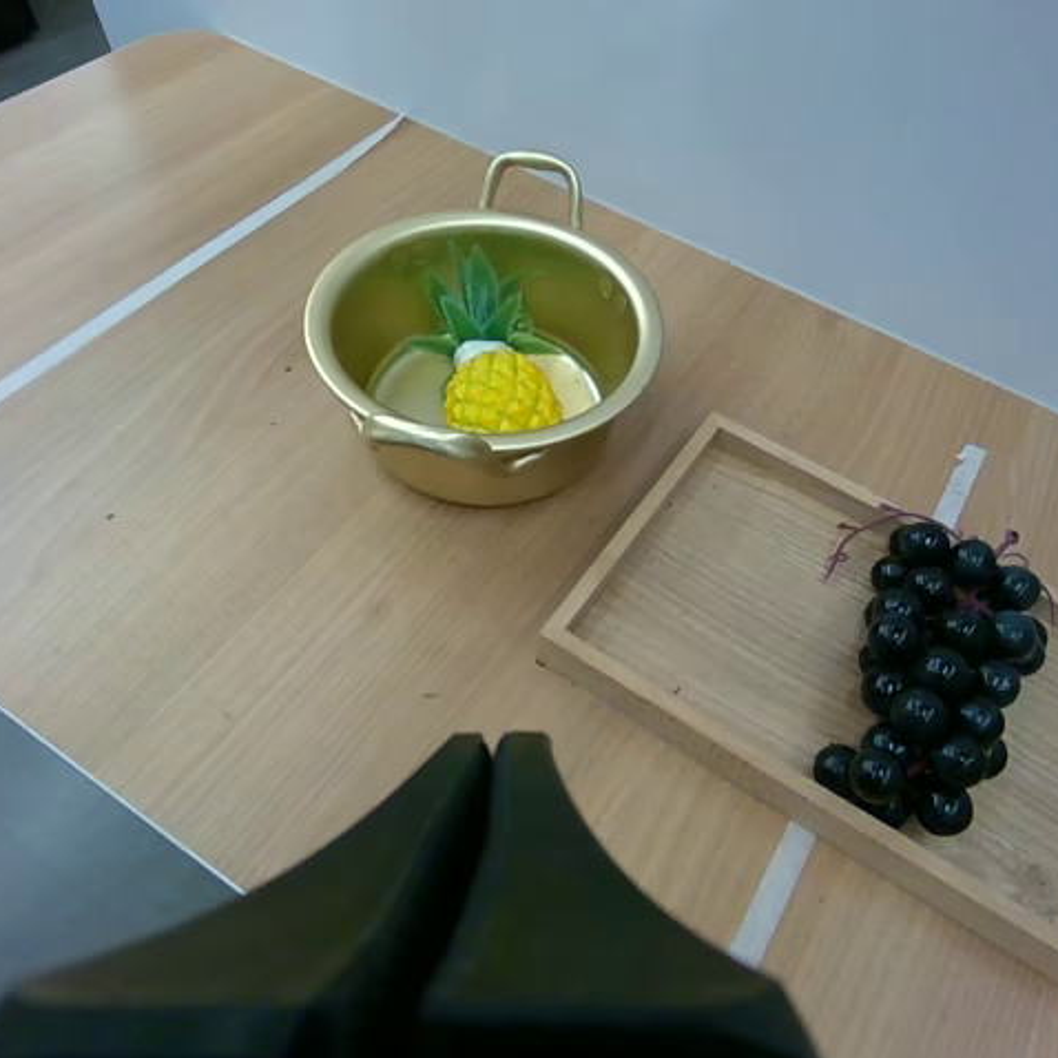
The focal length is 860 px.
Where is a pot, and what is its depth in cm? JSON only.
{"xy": [592, 299], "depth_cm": 45.0}
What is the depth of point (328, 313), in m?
0.40
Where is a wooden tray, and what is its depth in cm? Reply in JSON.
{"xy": [704, 625], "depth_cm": 38.8}
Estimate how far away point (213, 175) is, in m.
0.55
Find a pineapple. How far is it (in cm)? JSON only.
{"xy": [496, 392], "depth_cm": 39.4}
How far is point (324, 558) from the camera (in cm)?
39.9
